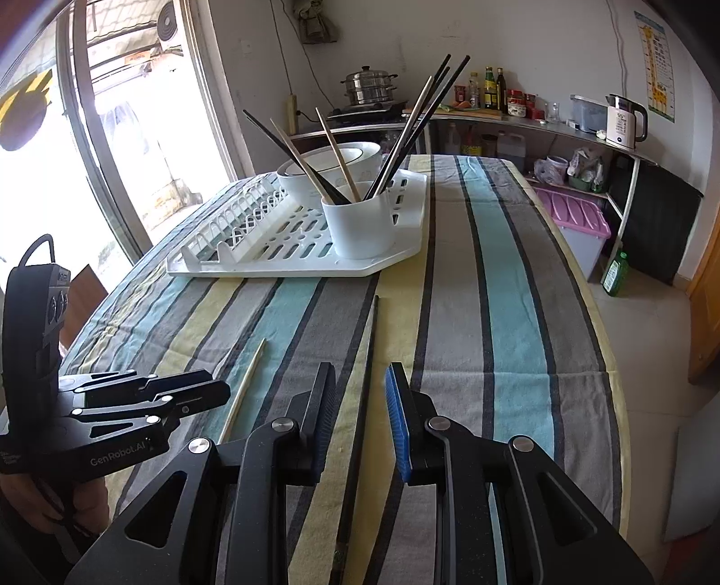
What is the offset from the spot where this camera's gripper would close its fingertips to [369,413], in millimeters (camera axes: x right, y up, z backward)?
(6, -37, -43)

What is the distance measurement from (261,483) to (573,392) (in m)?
0.20

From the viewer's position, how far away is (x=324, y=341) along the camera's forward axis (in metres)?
0.22

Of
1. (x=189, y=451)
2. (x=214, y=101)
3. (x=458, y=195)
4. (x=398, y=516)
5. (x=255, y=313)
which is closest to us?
(x=189, y=451)

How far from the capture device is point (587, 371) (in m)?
0.15

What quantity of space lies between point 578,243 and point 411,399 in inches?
52.68

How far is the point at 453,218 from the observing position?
33.1 centimetres

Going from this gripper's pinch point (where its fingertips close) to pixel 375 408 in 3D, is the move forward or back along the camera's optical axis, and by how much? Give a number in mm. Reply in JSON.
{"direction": "forward", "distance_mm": 45}

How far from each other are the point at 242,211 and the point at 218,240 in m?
0.08

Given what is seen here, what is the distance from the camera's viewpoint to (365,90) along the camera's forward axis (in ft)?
3.55

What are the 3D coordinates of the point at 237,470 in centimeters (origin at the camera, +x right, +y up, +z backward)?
(-3.5, -4.9, -6.4)

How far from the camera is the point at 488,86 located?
98.5cm

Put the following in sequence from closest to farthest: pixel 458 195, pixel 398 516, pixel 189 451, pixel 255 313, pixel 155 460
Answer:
pixel 189 451
pixel 398 516
pixel 155 460
pixel 255 313
pixel 458 195

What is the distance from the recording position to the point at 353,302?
0.822ft

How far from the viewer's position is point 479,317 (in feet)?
0.70

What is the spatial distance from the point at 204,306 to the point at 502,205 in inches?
16.23

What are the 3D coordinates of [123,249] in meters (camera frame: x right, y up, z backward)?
(-0.959, 0.216, -0.812)

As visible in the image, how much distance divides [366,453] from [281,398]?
2.96 inches

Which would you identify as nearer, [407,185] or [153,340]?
[153,340]

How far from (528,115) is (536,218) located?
47.53 inches

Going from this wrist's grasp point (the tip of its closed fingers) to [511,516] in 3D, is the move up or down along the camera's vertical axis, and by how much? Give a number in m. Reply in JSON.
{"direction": "down", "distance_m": 0.019}

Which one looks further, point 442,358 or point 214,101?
point 214,101

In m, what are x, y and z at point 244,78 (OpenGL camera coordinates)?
(-0.538, 1.058, -0.911)

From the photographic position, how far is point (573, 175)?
994 mm

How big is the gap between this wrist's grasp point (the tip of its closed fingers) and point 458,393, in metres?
0.08

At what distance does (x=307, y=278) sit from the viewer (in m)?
0.29

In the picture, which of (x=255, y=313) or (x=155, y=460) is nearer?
(x=155, y=460)
